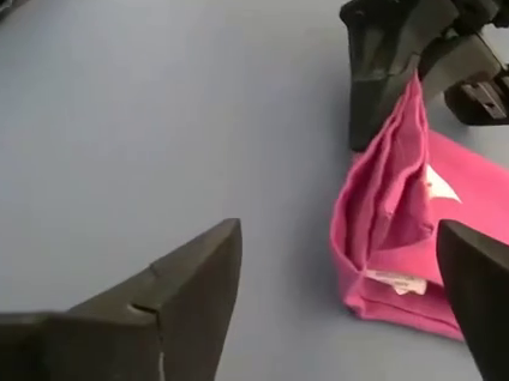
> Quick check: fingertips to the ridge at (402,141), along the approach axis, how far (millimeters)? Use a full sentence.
Counting only the direction the gripper points, the ridge at (402,141) is ahead of the jaw tips by 67 millimeters.
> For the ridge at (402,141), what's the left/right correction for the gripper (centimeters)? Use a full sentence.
The sideways correction needed to align the end effector with the ridge at (402,141) is 3.4 centimeters to the right.
